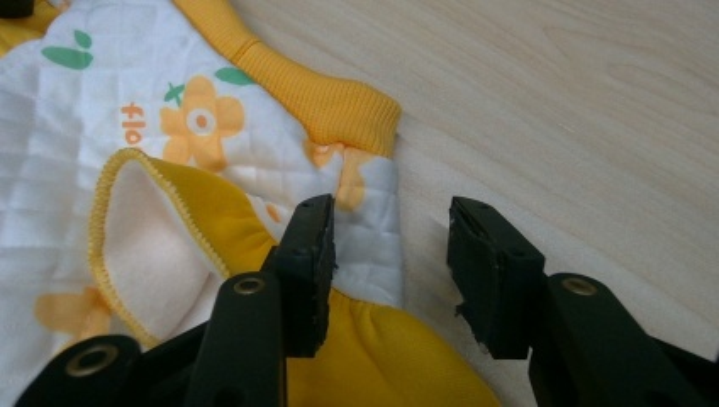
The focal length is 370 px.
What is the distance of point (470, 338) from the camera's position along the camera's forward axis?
4.17 inches

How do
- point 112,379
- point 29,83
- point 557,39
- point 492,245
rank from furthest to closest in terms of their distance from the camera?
point 557,39
point 29,83
point 492,245
point 112,379

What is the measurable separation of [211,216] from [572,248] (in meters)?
0.103

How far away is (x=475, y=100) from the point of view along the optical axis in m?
0.129

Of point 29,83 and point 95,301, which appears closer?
point 95,301

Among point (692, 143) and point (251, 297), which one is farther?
point (692, 143)

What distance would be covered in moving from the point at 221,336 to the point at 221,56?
9.2 centimetres

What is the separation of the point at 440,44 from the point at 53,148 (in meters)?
0.131

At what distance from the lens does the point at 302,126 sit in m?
0.111

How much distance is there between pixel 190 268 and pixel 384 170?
5.4 cm

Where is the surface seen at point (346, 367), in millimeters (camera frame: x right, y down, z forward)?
(-3, 35, 79)

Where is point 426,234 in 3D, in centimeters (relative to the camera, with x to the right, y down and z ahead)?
(2.1, 1.0, 11.6)

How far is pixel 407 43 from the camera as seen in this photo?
0.139 m

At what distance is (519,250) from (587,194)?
0.207 ft

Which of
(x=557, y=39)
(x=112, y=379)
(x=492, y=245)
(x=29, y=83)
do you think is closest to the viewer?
(x=112, y=379)

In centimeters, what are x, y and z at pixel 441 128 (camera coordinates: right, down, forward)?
(2.9, -2.6, 12.7)

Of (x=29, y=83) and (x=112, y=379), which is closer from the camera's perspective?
(x=112, y=379)

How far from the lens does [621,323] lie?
5.7cm

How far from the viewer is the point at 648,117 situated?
0.123 metres

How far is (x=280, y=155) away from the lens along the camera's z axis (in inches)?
4.11

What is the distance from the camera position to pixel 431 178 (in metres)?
0.121

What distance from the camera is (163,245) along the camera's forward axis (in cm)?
8.4

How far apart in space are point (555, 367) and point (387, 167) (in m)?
0.059
